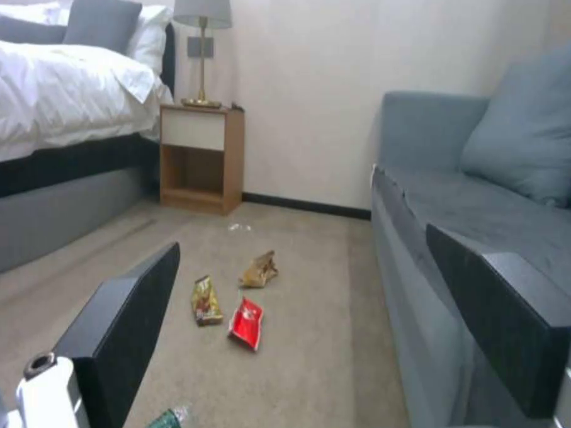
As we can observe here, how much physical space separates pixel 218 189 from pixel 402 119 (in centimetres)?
115.9

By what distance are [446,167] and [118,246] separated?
1.586 metres

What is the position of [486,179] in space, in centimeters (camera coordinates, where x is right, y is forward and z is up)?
(83.7, 129.8, 10.8)

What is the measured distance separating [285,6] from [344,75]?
46.6 cm

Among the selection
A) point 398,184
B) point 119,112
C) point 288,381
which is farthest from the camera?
point 119,112

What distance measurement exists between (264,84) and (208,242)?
887 millimetres

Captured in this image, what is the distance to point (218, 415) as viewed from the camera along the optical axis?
0.620 meters

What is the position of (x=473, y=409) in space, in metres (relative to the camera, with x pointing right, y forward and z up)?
(0.224, 0.372, -0.174)

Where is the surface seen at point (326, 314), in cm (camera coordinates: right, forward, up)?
(12.7, 97.8, -23.6)

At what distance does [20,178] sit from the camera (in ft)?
3.366

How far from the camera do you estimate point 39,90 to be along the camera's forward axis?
40.20 inches

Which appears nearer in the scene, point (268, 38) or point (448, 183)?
point (448, 183)

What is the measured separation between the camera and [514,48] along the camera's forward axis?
5.400 ft

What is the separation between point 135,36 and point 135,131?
1.754 ft

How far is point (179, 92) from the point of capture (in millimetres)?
2004

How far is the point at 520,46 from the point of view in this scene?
164.1cm

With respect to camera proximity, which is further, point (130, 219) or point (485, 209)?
point (130, 219)

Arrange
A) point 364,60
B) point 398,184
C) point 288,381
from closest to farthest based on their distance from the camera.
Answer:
point 288,381
point 398,184
point 364,60

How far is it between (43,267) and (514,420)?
51.72 inches

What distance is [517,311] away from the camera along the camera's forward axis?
0.277ft

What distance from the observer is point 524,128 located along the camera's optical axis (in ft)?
3.637

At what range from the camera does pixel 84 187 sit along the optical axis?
4.283ft

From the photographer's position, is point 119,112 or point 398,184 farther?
point 119,112
